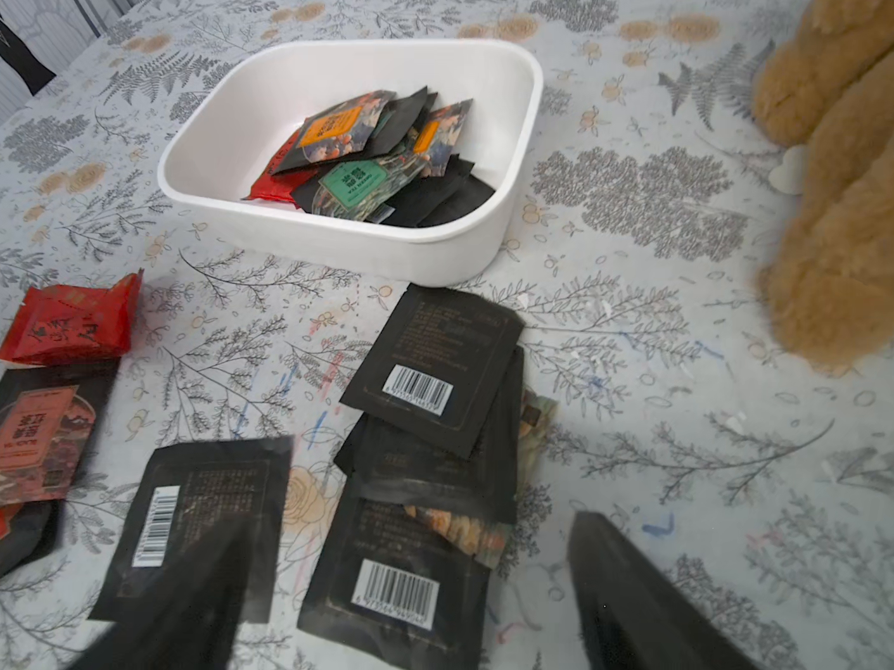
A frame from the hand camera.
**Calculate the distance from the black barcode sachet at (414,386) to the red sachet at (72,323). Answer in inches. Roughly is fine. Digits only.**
9

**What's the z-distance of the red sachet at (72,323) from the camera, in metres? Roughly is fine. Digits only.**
0.28

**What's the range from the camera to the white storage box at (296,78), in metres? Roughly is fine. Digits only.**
0.36

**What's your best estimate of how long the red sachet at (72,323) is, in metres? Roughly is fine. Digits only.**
0.09

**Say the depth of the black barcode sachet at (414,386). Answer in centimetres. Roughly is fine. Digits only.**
23

